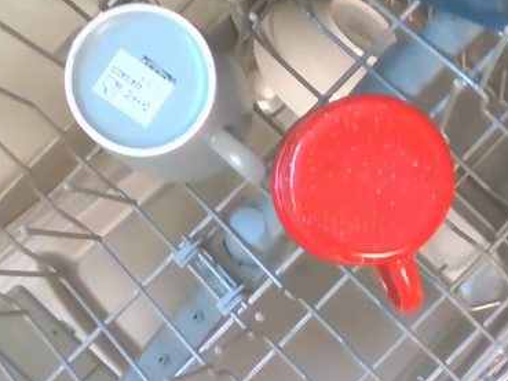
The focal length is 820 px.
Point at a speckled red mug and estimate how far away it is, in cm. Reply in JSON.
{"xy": [362, 172], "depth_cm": 38.1}
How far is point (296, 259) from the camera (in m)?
0.50
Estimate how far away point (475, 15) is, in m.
0.43
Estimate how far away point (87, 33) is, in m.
0.41
